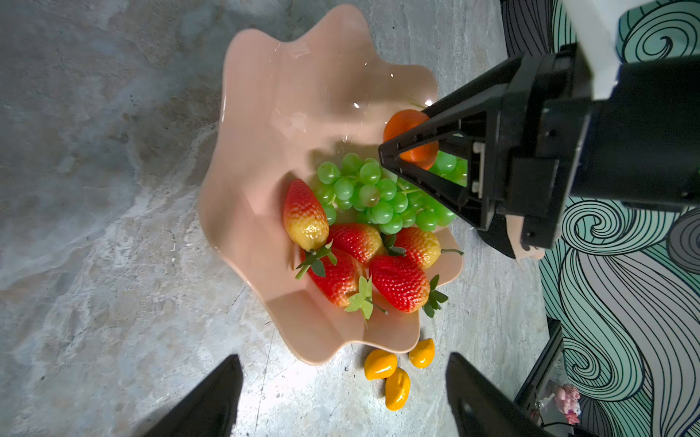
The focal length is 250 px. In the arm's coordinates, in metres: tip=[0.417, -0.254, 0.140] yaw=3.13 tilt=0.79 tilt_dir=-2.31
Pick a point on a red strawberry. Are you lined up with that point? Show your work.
Red strawberry: at (304, 220)
Going straight down, the gripper lands at: (281, 318)
Error right in the image: about 0.020 m
Error up in the image: about 0.060 m
Image right, in the arm's axes = (cos(yaw), sin(yaw)) = (cos(3.13), sin(3.13)) = (-1.000, 0.012)
Image up, in the arm's axes = (-sin(yaw), cos(yaw)) = (-0.012, -1.000)
Move = error right * image right + error up * image up = 0.020 * (-1.000, 0.012) + 0.060 * (-0.012, -1.000) = (-0.021, -0.060) m
New position = tip + move = (0.417, -0.254) + (-0.021, -0.060) = (0.396, -0.314) m
Distance to move = sqrt((-0.021)^2 + (-0.060)^2) = 0.064 m
Lined up (within 0.02 m)? 0.064 >= 0.02, so no
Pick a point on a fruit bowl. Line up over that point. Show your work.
Fruit bowl: at (312, 93)
Going straight down, the gripper lands at: (281, 318)
Error right in the image: about 0.032 m
Error up in the image: about 0.164 m
Image right, in the arm's axes = (cos(yaw), sin(yaw)) = (cos(3.13), sin(3.13)) = (-1.000, 0.012)
Image up, in the arm's axes = (-sin(yaw), cos(yaw)) = (-0.012, -1.000)
Move = error right * image right + error up * image up = 0.032 * (-1.000, 0.012) + 0.164 * (-0.012, -1.000) = (-0.034, -0.164) m
New position = tip + move = (0.417, -0.254) + (-0.034, -0.164) = (0.383, -0.418) m
Distance to move = sqrt((-0.034)^2 + (-0.164)^2) = 0.167 m
Already lined up (within 0.02 m)? 0.167 >= 0.02, so no
